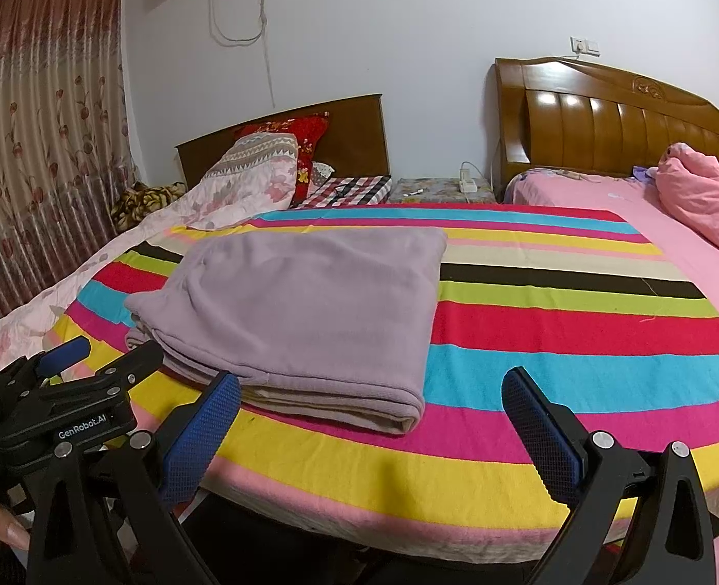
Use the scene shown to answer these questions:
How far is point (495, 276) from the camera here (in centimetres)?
35.4

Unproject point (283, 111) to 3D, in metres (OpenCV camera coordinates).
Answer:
(-0.457, -1.055, 1.614)

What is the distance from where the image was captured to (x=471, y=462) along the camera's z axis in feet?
0.57

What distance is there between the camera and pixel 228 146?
1.77 metres

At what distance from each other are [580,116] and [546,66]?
0.30 meters

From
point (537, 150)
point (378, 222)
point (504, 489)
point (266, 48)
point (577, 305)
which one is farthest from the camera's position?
point (266, 48)

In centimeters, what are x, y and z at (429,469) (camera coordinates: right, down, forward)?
(4.3, 11.2, 17.4)

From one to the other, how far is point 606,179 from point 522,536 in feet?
5.01

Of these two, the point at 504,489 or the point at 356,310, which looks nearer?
the point at 504,489

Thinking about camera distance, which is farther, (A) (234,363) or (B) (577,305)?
(B) (577,305)

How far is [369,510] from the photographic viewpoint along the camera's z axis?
157mm

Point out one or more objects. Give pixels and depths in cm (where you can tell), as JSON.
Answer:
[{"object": "curtain", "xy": [39, 150]}, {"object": "striped blanket", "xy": [575, 336], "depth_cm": 24.6}]

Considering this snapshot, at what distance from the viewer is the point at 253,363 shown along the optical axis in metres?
0.22

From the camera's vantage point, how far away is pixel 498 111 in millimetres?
1338

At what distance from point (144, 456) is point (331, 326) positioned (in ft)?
0.63

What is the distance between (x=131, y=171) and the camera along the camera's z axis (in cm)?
189.5

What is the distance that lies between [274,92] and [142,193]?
1103 millimetres

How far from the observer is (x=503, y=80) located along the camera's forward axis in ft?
3.80
